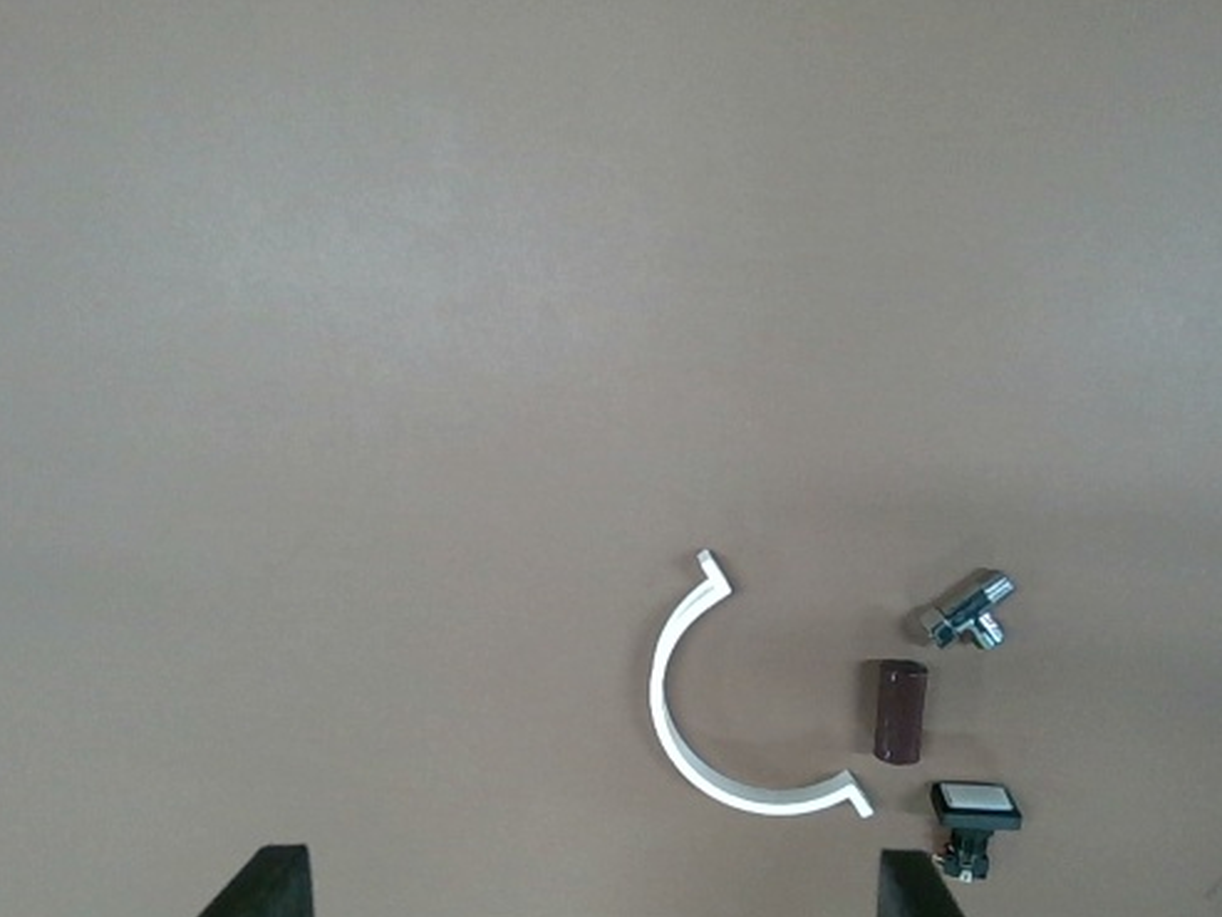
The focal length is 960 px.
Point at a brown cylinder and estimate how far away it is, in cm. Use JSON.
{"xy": [903, 680], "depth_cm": 59.3}
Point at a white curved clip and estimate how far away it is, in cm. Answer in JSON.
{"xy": [722, 789], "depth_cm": 61.8}
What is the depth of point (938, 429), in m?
0.592
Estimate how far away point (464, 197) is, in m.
0.579
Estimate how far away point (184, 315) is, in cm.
59.9
